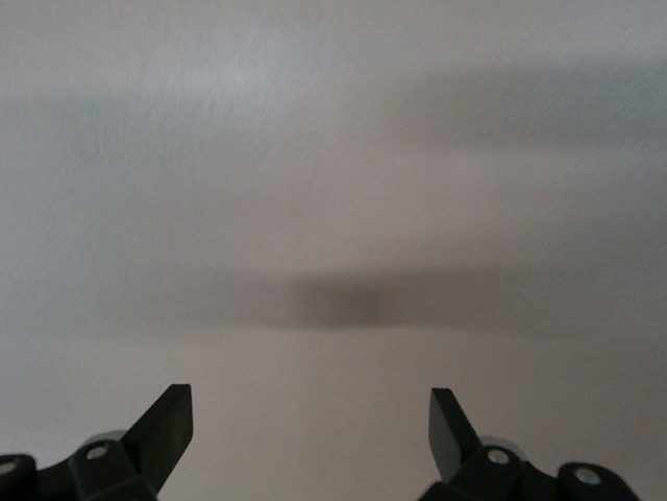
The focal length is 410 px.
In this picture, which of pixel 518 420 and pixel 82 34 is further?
pixel 518 420

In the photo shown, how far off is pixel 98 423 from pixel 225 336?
0.449 ft

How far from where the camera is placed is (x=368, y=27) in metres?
0.176

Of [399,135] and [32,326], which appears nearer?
[399,135]

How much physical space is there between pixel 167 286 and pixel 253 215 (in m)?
0.074

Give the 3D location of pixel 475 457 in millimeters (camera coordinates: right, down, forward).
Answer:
(37, 54, 106)

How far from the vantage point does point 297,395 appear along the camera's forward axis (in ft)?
0.836

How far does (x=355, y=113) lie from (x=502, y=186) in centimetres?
7.8

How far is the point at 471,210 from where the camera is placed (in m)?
0.197

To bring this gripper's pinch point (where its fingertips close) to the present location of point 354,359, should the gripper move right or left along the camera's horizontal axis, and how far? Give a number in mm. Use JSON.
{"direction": "right", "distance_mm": 21}

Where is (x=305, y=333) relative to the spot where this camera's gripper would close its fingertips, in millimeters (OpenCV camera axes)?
(-8, -16, 73)

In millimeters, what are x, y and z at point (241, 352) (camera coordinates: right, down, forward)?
(-59, 60, 250)

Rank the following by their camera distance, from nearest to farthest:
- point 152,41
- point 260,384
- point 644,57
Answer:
point 644,57 < point 152,41 < point 260,384

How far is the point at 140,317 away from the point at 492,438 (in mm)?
230

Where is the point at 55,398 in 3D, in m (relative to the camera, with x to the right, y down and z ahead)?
(-0.204, 0.104, 0.291)

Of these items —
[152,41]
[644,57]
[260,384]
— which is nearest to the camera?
[644,57]

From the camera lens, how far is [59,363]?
27.8 centimetres

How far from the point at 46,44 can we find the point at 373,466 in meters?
0.305

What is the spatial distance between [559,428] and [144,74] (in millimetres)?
298

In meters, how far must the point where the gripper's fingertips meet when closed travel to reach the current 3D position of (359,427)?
0.107

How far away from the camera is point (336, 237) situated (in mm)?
212

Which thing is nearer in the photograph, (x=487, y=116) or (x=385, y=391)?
(x=487, y=116)

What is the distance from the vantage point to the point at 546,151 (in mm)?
183

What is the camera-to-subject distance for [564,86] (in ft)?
0.567

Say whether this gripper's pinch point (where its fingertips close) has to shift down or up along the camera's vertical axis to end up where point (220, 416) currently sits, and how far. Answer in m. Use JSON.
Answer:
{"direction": "down", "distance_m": 0.047}

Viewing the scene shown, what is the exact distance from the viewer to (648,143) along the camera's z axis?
6.92 inches

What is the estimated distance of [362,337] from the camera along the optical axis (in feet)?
0.763
